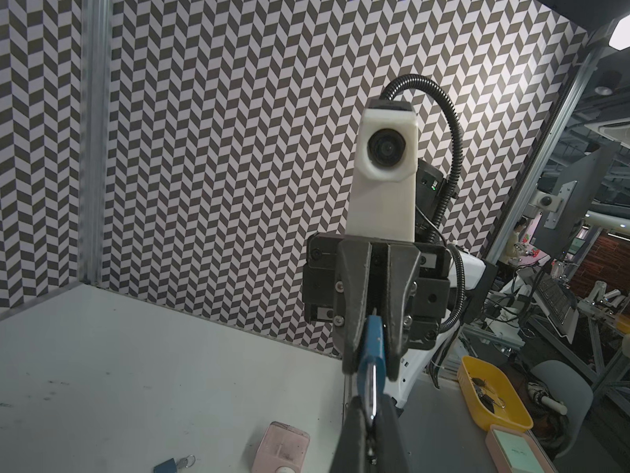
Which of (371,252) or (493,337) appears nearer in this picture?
(371,252)

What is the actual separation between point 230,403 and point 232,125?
57.4 cm

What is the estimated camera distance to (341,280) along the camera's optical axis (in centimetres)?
14.9

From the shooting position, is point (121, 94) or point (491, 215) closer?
point (491, 215)

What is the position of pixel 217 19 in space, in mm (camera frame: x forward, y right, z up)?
(641, -191, 420)

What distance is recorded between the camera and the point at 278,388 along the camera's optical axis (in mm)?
599

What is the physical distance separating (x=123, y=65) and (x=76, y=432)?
65.9cm

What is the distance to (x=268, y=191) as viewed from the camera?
72.1 centimetres

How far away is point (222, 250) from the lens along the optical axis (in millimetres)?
775

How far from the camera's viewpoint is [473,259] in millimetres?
359

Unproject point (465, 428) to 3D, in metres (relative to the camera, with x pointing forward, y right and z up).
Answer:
(0.596, 0.388, -0.470)

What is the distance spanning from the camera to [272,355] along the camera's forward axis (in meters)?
0.686

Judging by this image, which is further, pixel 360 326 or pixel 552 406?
pixel 552 406

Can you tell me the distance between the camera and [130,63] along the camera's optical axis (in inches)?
26.99

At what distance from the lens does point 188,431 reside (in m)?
0.480

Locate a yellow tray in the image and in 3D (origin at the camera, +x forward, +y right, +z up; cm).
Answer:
(508,397), at (69.2, 59.6, -46.6)

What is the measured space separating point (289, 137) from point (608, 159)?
0.685 m

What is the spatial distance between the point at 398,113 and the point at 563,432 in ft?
4.094
